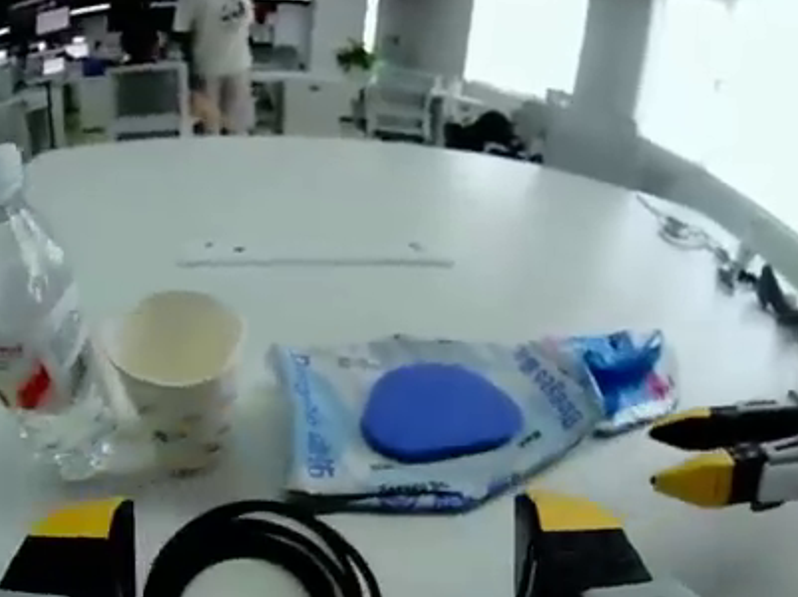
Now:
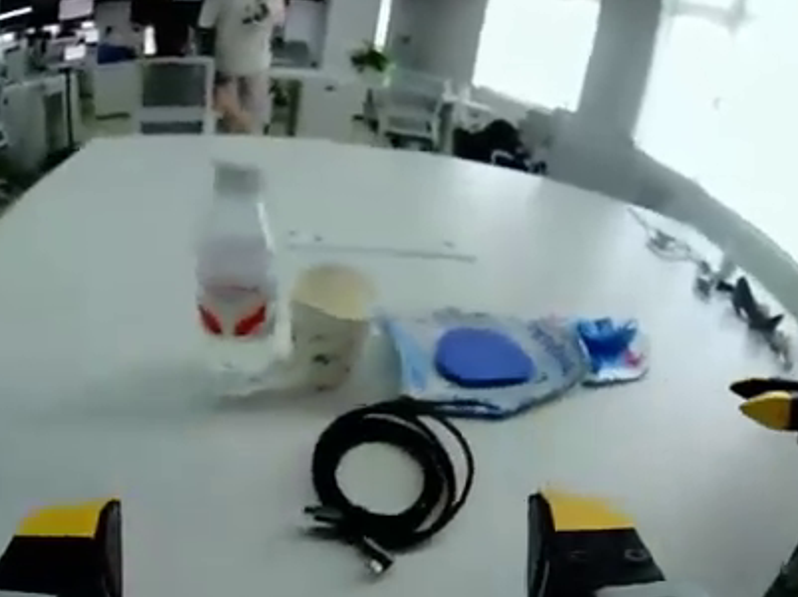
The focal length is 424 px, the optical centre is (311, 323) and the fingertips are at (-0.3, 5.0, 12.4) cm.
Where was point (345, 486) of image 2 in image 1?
out of view
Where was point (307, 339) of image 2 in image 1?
[139, 408]
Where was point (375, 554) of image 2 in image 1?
out of view
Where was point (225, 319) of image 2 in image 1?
[6, 388]
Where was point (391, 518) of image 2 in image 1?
out of view
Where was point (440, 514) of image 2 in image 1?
out of view
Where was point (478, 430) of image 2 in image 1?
[422, 532]
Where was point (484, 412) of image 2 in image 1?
[432, 505]
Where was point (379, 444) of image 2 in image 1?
[251, 562]
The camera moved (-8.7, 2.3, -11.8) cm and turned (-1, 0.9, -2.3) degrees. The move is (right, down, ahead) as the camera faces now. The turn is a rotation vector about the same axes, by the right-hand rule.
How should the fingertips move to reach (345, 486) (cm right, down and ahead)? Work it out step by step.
Same point in image 1: out of view, so can't triangulate
Estimated depth ≈ 27.1 cm
Right of the camera ≈ 2.3 cm
Down from the camera ≈ 11.0 cm
Offset = (right, down, depth) - fingertips = (2.3, 11.0, 27.1) - (-0.3, 5.0, 12.4) = (2.6, 6.0, 14.7) cm
Between the fingers? no
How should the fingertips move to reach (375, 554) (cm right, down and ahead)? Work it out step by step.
Same point in image 1: out of view, so can't triangulate
Estimated depth ≈ 22.3 cm
Right of the camera ≈ 3.8 cm
Down from the camera ≈ 13.7 cm
Offset = (right, down, depth) - fingertips = (3.8, 13.7, 22.3) - (-0.3, 5.0, 12.4) = (4.1, 8.7, 9.9) cm
Between the fingers? no
